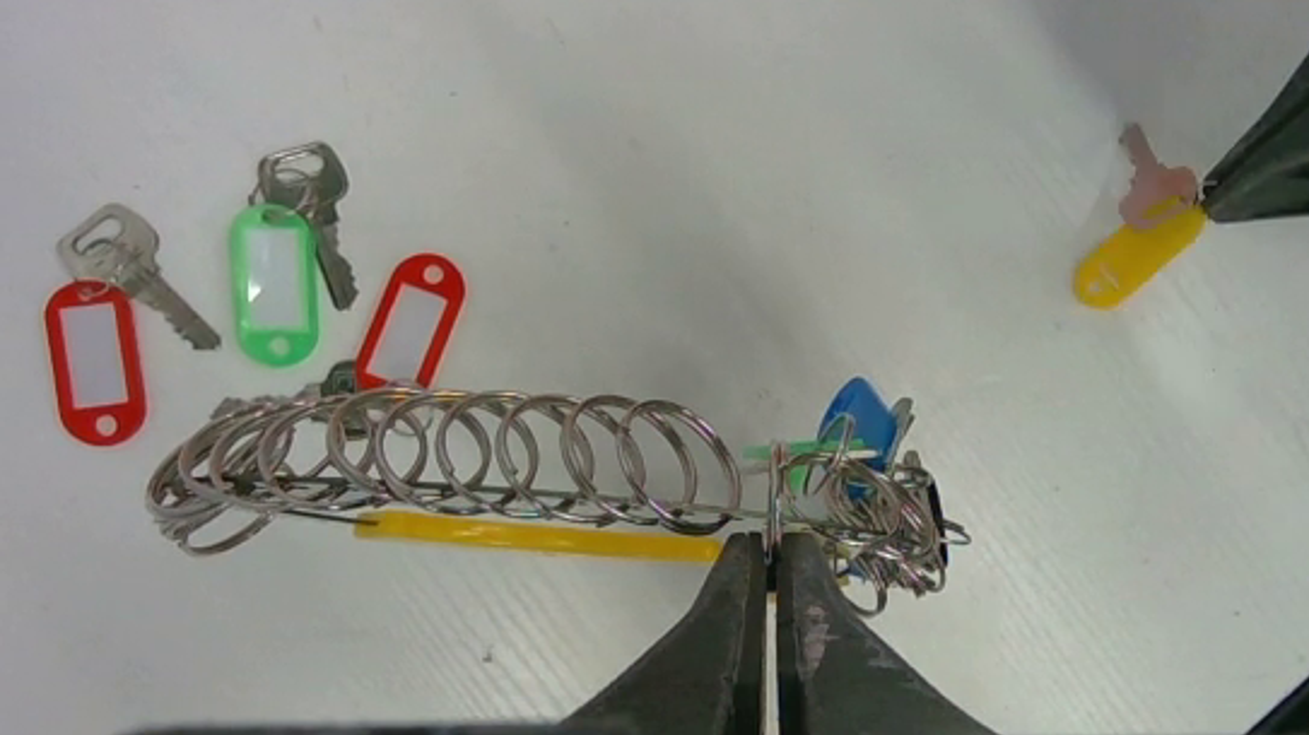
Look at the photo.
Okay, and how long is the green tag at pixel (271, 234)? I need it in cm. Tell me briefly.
Probably 4.9 centimeters.
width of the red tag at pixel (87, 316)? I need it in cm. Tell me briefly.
The red tag at pixel (87, 316): about 2.3 centimeters.
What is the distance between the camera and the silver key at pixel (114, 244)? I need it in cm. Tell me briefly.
Approximately 27.7 centimeters.
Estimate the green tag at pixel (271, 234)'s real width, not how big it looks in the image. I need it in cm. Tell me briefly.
About 2.2 centimeters.
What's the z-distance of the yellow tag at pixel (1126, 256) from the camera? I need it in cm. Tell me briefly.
Roughly 31.8 centimeters from the viewpoint.
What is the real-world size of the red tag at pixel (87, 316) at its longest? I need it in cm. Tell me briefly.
It measures roughly 4.9 centimeters.
